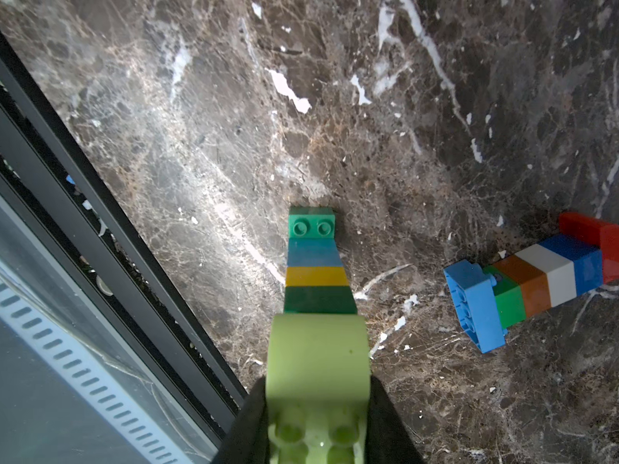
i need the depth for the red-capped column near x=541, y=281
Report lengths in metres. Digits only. 0.185
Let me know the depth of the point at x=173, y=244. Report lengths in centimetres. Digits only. 19.6
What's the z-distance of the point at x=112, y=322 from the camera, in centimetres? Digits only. 21.5
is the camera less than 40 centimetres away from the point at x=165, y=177 yes
